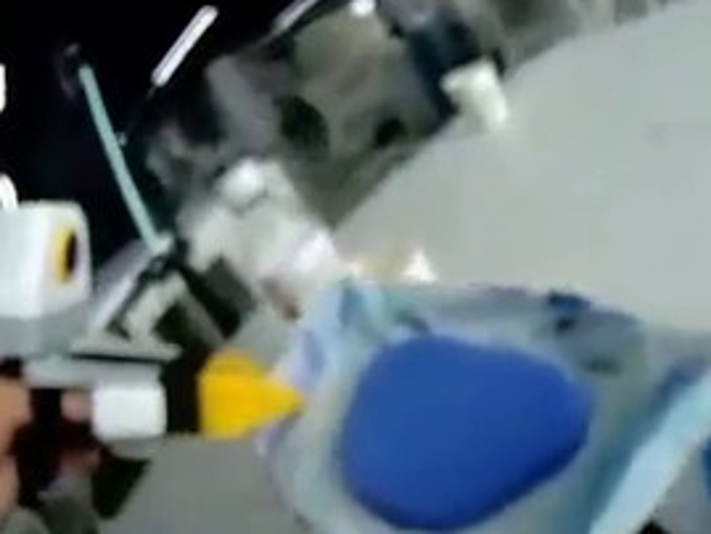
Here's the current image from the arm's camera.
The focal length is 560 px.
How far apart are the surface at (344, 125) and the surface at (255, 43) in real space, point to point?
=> 1437 mm.
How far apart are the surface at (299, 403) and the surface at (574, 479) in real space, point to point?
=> 151 mm.
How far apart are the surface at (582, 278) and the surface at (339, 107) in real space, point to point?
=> 3717 mm.
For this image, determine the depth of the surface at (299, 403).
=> 260 mm.
